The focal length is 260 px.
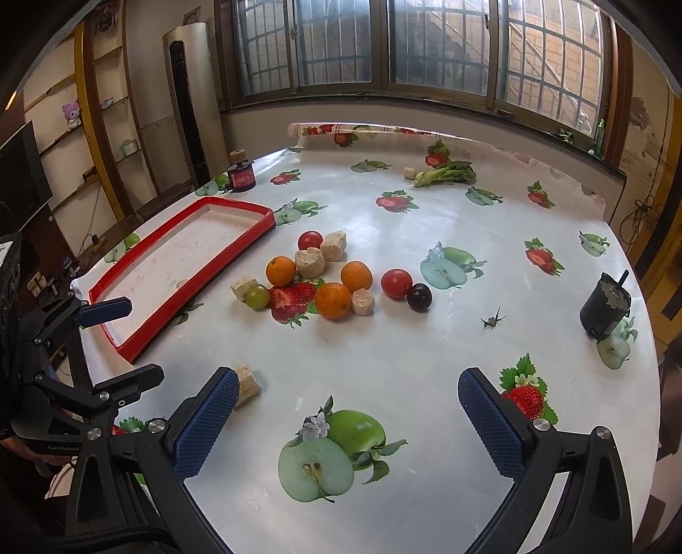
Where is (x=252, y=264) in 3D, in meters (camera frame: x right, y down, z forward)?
(-0.128, -0.039, 0.336)

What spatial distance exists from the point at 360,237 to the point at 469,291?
16.6cm

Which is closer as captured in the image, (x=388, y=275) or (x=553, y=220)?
(x=388, y=275)

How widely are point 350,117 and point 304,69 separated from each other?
62.8 cm

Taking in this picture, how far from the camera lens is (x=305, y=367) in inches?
9.08

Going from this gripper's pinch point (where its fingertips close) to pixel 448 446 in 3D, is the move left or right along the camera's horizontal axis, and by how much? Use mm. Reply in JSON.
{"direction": "right", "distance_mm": 80}

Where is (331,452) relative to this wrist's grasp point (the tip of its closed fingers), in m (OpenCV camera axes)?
(-0.013, 0.088, 0.048)

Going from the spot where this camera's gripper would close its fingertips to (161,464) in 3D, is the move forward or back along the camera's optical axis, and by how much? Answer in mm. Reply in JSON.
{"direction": "back", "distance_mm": 83}

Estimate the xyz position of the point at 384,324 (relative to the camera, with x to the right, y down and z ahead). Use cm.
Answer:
(3.7, 3.2, 26.1)

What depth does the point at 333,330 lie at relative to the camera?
25.9 centimetres

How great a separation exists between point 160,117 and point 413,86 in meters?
1.973

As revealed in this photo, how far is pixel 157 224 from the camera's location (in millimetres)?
429

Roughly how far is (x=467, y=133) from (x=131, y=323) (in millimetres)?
1439

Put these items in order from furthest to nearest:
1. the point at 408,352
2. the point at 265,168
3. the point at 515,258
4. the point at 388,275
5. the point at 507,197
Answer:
the point at 265,168 → the point at 507,197 → the point at 515,258 → the point at 388,275 → the point at 408,352

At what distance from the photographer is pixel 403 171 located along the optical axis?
21.49 inches

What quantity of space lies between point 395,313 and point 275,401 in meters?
0.147

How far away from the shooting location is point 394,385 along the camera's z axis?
0.709ft

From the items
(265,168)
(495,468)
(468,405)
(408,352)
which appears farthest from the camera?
(265,168)

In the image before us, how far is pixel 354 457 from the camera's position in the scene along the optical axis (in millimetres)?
175

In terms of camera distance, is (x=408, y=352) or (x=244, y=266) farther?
(x=244, y=266)

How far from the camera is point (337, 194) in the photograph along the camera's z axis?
0.461 metres

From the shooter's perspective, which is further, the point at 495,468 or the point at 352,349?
the point at 352,349

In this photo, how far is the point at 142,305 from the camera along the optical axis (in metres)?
0.288

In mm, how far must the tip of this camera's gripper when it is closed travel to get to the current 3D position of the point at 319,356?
115

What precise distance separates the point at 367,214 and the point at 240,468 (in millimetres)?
381

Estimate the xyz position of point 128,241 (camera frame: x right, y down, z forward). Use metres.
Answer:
(-0.451, -0.106, 0.392)

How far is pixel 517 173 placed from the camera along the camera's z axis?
486mm
